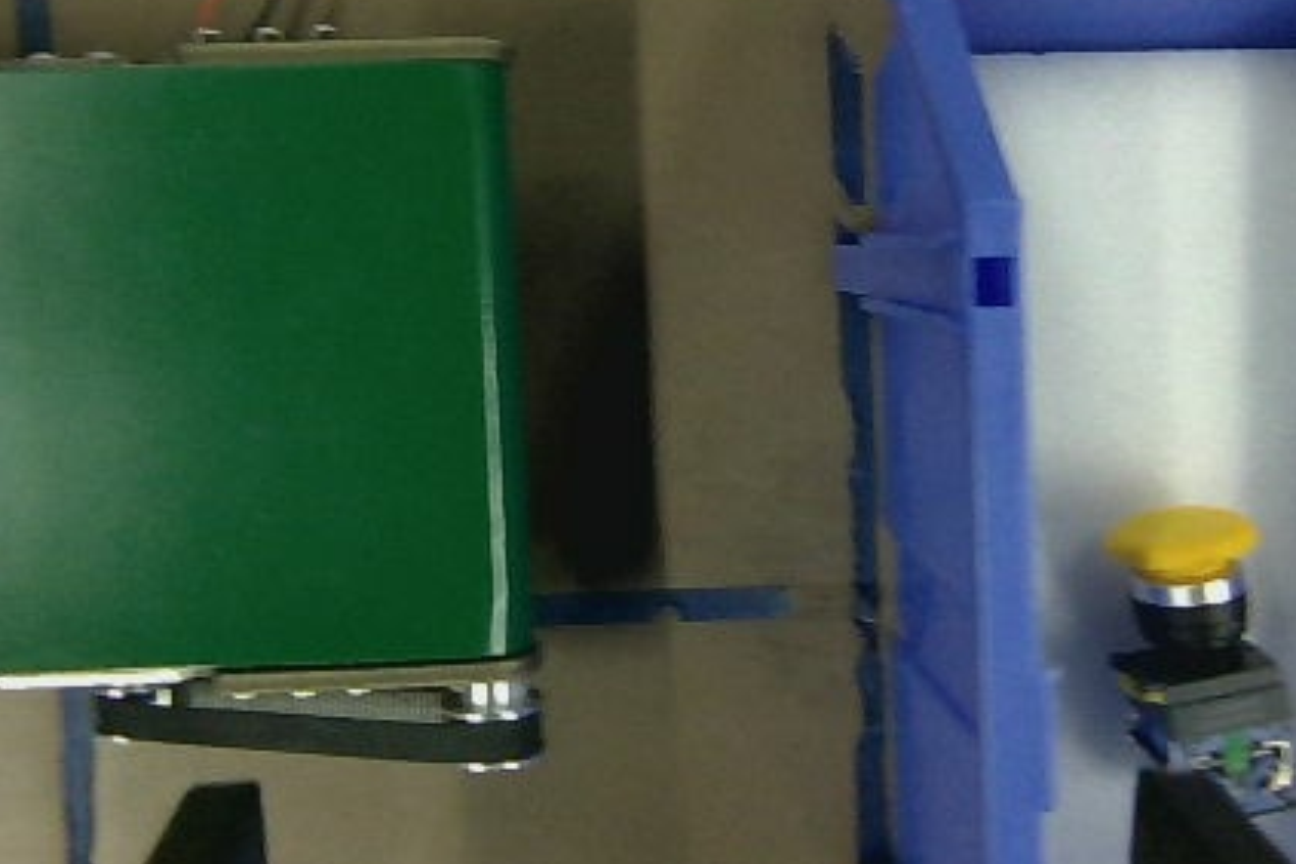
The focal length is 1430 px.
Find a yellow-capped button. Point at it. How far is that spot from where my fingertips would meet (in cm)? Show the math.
Where the fingertips would meet: pixel (690, 810), depth ≈ 16.0 cm
Yellow-capped button: pixel (1174, 543), depth ≈ 38.3 cm
Forward = object depth − fingertip depth = 38.3 − 16.0 = 22.3 cm
Right of the fingertips ≈ 14.7 cm
Down from the fingertips ≈ 0.9 cm
Straight-line distance = √(forward² + right² + down²) = √(22.3² + 14.7² + 0.9²) = 26.7 cm
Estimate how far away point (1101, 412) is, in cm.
41.5
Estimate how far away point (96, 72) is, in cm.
34.4
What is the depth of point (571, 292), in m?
0.416
